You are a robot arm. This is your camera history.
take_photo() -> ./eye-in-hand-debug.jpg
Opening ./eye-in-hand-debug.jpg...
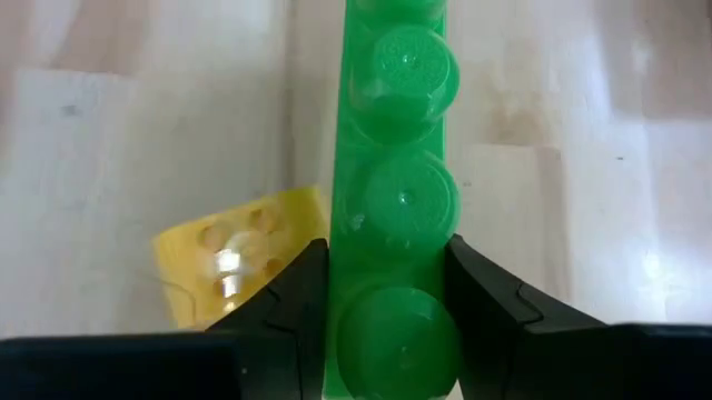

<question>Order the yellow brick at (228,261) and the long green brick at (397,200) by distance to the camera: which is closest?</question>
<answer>The long green brick</answer>
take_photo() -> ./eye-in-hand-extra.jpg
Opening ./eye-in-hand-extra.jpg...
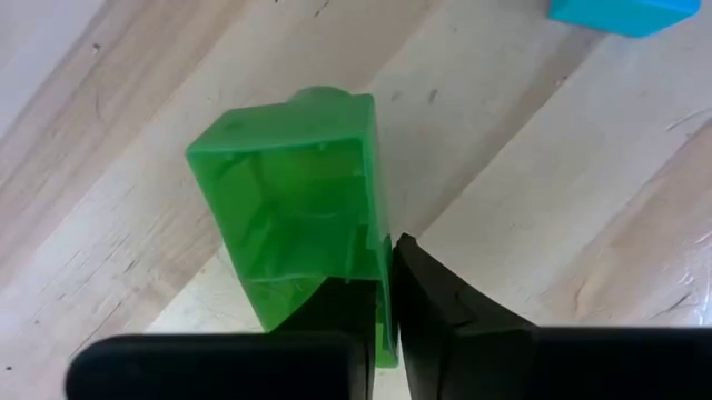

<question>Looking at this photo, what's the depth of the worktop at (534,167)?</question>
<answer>About 11.3 cm</answer>
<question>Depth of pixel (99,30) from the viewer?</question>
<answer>About 10.7 cm</answer>
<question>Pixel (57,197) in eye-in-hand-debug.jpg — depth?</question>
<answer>About 13.0 cm</answer>
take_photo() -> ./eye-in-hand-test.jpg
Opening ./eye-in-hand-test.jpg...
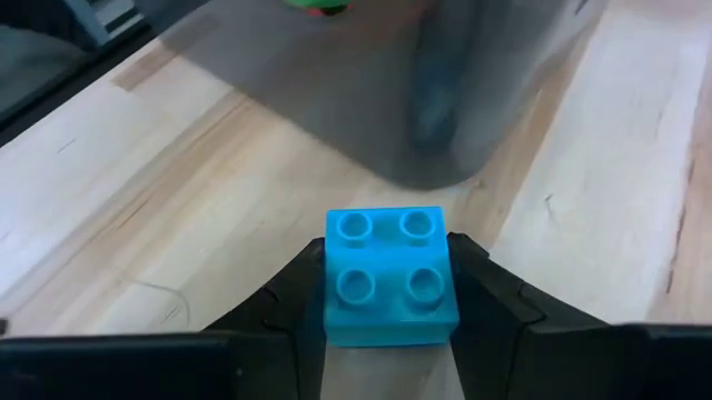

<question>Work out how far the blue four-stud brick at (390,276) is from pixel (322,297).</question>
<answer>About 1.7 cm</answer>
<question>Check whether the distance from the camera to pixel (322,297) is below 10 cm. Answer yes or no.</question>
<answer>Yes</answer>
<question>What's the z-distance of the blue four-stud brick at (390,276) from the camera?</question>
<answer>About 8.8 cm</answer>
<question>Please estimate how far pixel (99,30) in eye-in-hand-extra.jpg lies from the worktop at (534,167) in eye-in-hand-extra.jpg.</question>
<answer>About 13.9 cm</answer>
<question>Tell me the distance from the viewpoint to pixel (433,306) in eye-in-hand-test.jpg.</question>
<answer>About 8.2 cm</answer>
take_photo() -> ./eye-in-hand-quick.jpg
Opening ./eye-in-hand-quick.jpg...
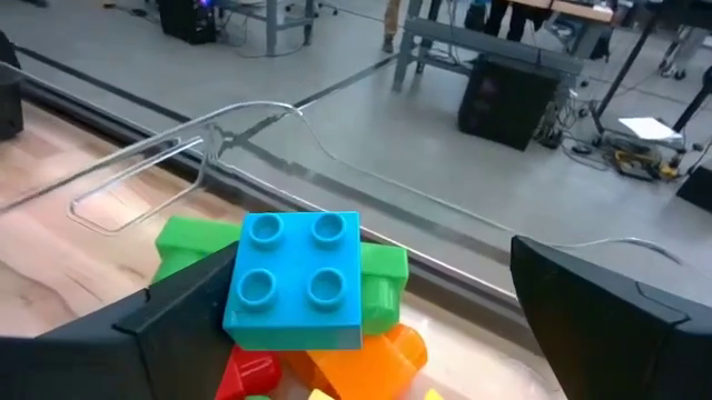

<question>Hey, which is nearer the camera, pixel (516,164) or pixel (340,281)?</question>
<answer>Pixel (340,281)</answer>
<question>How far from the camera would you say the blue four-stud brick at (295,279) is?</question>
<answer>About 8.8 cm</answer>
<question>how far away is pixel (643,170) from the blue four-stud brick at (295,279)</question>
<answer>About 305.6 cm</answer>
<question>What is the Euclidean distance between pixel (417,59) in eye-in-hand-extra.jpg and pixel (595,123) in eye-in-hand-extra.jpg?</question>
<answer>About 5.9 cm</answer>
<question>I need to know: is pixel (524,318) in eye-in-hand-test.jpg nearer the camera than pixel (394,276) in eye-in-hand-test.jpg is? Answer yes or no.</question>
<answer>Yes</answer>
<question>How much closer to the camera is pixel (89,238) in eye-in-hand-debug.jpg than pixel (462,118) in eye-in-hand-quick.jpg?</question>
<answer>230.3 cm</answer>
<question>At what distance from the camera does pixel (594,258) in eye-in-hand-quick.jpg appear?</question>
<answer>About 167.7 cm</answer>
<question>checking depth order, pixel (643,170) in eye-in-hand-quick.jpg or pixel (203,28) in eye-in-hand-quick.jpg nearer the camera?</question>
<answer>Pixel (643,170) in eye-in-hand-quick.jpg</answer>
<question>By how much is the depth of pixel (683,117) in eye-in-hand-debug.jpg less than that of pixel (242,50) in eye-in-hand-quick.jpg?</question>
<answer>291.3 cm</answer>
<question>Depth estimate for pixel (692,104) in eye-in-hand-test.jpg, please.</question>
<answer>About 11.7 cm</answer>
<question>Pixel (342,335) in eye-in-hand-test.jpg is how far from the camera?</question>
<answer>About 8.5 cm</answer>
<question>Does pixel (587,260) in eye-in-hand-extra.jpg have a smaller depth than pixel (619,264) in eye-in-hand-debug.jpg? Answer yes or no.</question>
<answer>Yes</answer>
